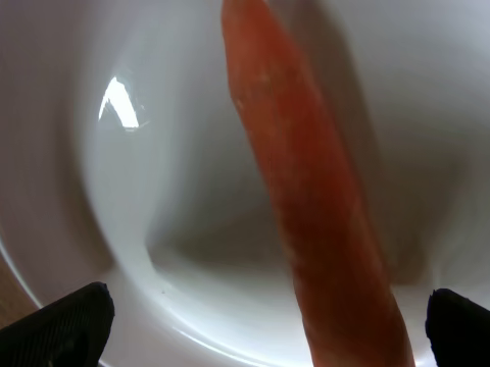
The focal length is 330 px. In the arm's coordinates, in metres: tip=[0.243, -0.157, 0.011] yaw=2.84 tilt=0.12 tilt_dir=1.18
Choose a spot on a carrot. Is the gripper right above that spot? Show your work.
Carrot: at (356, 335)
Spot straight below the gripper: (268, 261)
Error right in the picture ≈ 0.023 m
Error up in the picture ≈ 0.005 m (measured in the arm's xy plane; from this camera angle, the point appears below the landing spot)
Picture right, in the arm's axes = (cos(yaw), sin(yaw)) = (cos(2.84), sin(2.84)) = (-0.955, 0.297)
Picture up, in the arm's axes = (-sin(yaw), cos(yaw)) = (-0.297, -0.955)
Move = error right · picture right + error up · picture up = 0.023 · (-0.955, 0.297) + 0.005 · (-0.297, -0.955) = (-0.023, 0.002) m
Target = tip + move = (0.243, -0.157) + (-0.023, 0.002) = (0.220, -0.155) m
Distance to move = √((-0.023)² + 0.002²) = 0.023 m
Lined up (within 0.02 m)? 0.023 ≥ 0.02, so no
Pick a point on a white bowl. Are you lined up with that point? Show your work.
White bowl: at (123, 197)
Spot straight below the gripper: (268, 261)
Error right in the picture ≈ -0.042 m
Error up in the picture ≈ 0.025 m
Picture right, in the arm's axes = (cos(yaw), sin(yaw)) = (cos(2.84), sin(2.84)) = (-0.955, 0.297)
Picture up, in the arm's axes = (-sin(yaw), cos(yaw)) = (-0.297, -0.955)
Move = error right · picture right + error up · picture up = -0.042 · (-0.955, 0.297) + 0.025 · (-0.297, -0.955) = (0.033, -0.036) m
Target = tip + move = (0.243, -0.157) + (0.033, -0.036) = (0.276, -0.193) m
Distance to move = √(0.033² + (-0.036)²) = 0.049 m
Lined up (within 0.02 m)? 0.049 ≥ 0.02, so no
